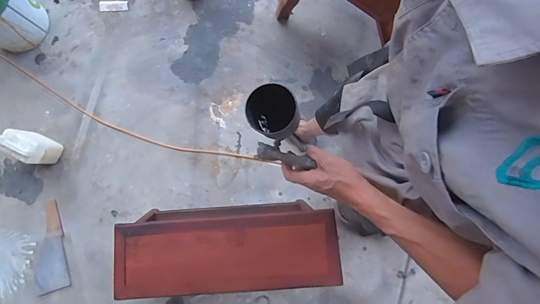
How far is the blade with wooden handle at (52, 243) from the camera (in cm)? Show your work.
Opposite edges: (47, 202), (60, 289)
Actual size ~ 36.1 cm
Size in pixels = sqrt((60 - 47)**2 + (289 - 202)**2) = 88 px
Focal length ~ 310 px
Distance from the camera = focal length * actual size / size in pixels = 310 * 36.1 / 88 = 127.2 cm
